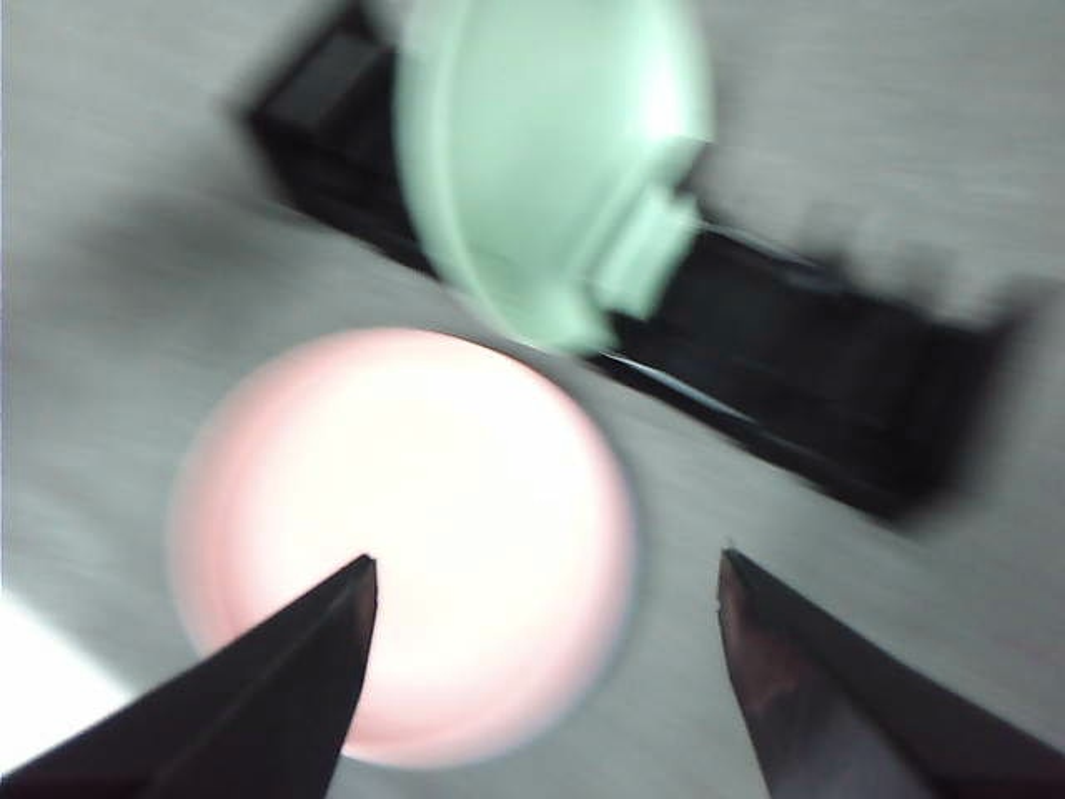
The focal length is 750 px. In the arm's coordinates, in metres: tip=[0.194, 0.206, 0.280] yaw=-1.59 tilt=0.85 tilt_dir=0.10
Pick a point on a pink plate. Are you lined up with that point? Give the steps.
Pink plate: pixel (401, 531)
Going straight down, the gripper lands at: (613, 708)
Offset right in the picture ≈ -0.106 m
Offset up in the picture ≈ 0.083 m
Picture right, in the arm's axes = (cos(yaw), sin(yaw)) = (cos(-1.59), sin(-1.59)) = (-0.019, -1.000)
Picture up, in the arm's axes = (-sin(yaw), cos(yaw)) = (1.000, -0.019)
Move = offset right × picture right + offset up × picture up = -0.106 × (-0.019, -1.000) + 0.083 × (1.000, -0.019) = (0.085, 0.104) m
New position = tip + move = (0.194, 0.206) + (0.085, 0.104) = (0.279, 0.310) m
Distance to move = √(0.085² + 0.104²) = 0.134 m
Lined up (within 0.02 m)? 0.134 ≥ 0.02, so no
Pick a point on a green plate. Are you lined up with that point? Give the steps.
Green plate: pixel (551, 157)
Going straight down, the gripper lands at: (613, 708)
Offset right in the picture ≈ -0.019 m
Offset up in the picture ≈ 0.245 m
Picture right, in the arm's axes = (cos(yaw), sin(yaw)) = (cos(-1.59), sin(-1.59)) = (-0.019, -1.000)
Picture up, in the arm's axes = (-sin(yaw), cos(yaw)) = (1.000, -0.019)
Move = offset right × picture right + offset up × picture up = -0.019 × (-0.019, -1.000) + 0.245 × (1.000, -0.019) = (0.245, 0.014) m
New position = tip + move = (0.194, 0.206) + (0.245, 0.014) = (0.439, 0.220) m
Distance to move = √(0.245² + 0.014²) = 0.245 m
Lined up (within 0.02 m)? 0.245 ≥ 0.02, so no
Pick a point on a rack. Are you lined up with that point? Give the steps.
Rack: pixel (816, 382)
Going straight down, the gripper lands at: (613, 708)
Offset right in the picture ≈ 0.110 m
Offset up in the picture ≈ 0.155 m
Picture right, in the arm's axes = (cos(yaw), sin(yaw)) = (cos(-1.59), sin(-1.59)) = (-0.019, -1.000)
Picture up, in the arm's axes = (-sin(yaw), cos(yaw)) = (1.000, -0.019)
Move = offset right × picture right + offset up × picture up = 0.110 × (-0.019, -1.000) + 0.155 × (1.000, -0.019) = (0.153, -0.113) m
New position = tip + move = (0.194, 0.206) + (0.153, -0.113) = (0.347, 0.093) m
Distance to move = √(0.153² + (-0.113)²) = 0.190 m
Lined up (within 0.02 m)? 0.190 ≥ 0.02, so no
